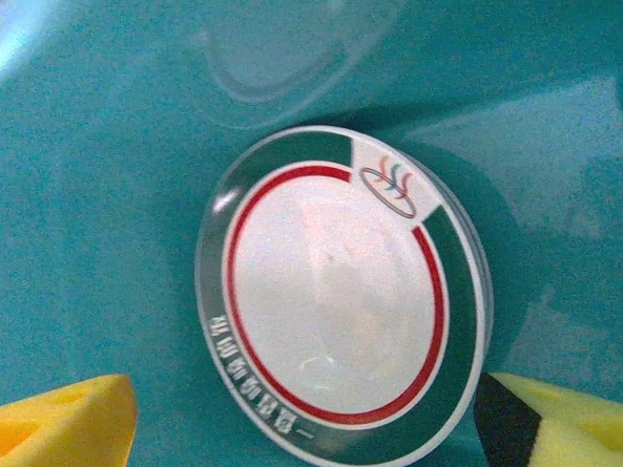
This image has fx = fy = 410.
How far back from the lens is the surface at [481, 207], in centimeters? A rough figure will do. 21 centimeters.
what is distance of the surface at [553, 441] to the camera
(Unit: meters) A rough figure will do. 0.07 meters.
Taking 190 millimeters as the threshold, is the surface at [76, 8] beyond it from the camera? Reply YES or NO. NO.
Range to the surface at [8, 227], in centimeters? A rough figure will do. 20 centimeters.
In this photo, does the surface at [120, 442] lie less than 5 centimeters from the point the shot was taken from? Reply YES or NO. NO.
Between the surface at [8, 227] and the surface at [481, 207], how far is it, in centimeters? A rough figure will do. 24 centimeters.
